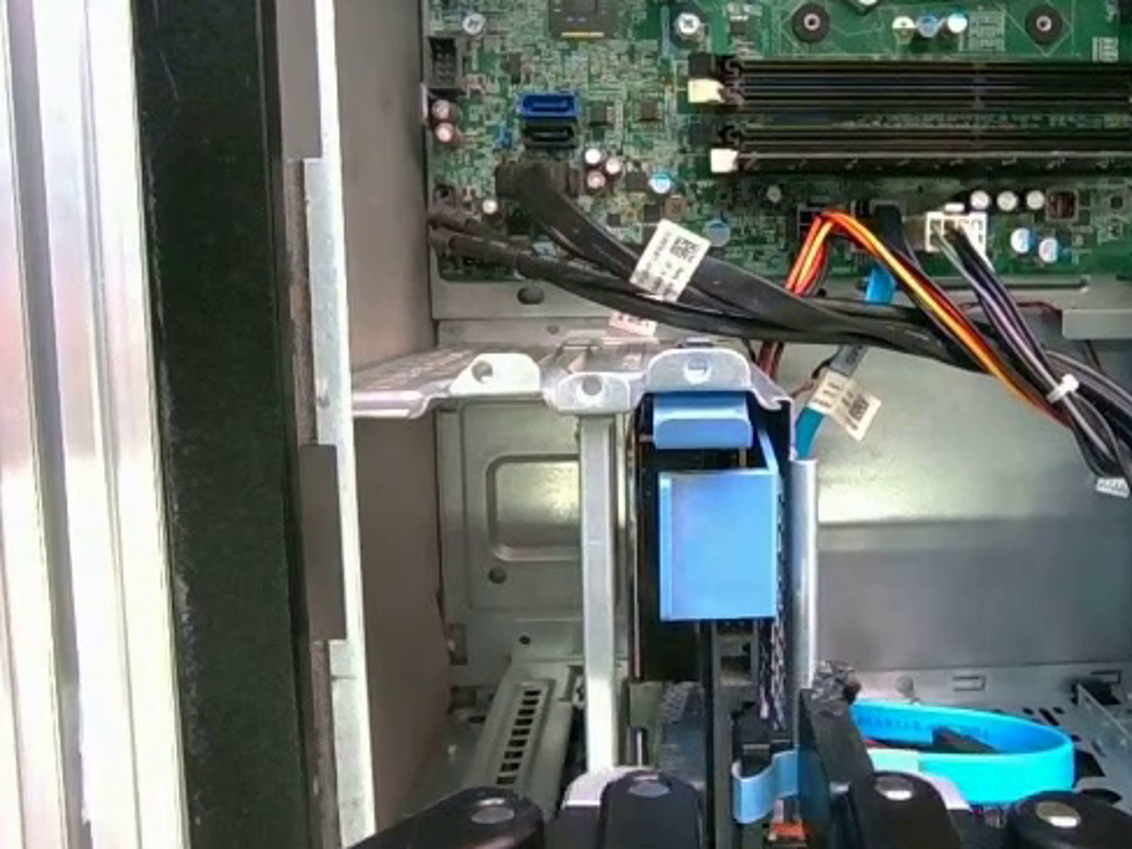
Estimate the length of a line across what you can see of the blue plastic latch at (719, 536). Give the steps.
Real size ≈ 2.7 cm
Opposite edges: (719, 471), (719, 619)
Size in the image = 619 − 471 = 148 px
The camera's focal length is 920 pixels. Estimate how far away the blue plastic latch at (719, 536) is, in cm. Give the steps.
Distance = focal length × real size / size in the image = 920 × 2.7 / 148 = 16.8 cm
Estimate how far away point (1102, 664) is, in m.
0.334
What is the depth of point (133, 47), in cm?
13.2
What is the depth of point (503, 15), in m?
0.285
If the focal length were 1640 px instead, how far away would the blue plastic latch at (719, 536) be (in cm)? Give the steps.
Distance = focal length × real size / size in the image = 1640 × 2.7 / 148 = 29.9 cm
